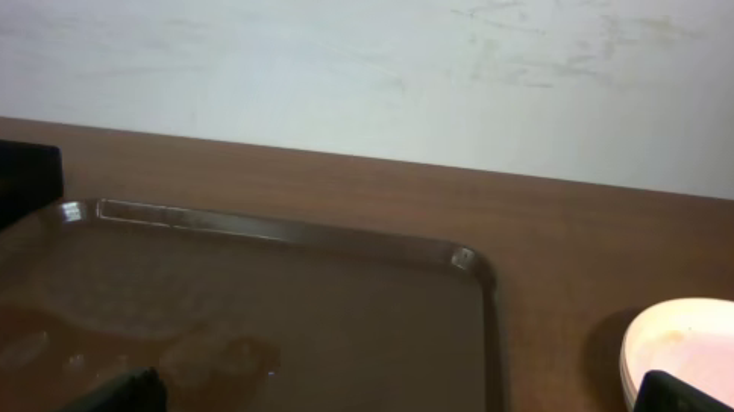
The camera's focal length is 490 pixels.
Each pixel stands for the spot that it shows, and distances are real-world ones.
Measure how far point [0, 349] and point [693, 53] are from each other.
0.671 metres
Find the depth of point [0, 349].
0.323 metres
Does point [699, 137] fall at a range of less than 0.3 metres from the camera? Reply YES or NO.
NO
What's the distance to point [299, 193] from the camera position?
0.537 metres
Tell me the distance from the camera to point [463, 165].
0.622 metres
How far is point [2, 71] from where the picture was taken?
0.679 metres
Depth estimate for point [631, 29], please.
0.515 metres
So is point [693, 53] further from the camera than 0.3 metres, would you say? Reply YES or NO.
YES
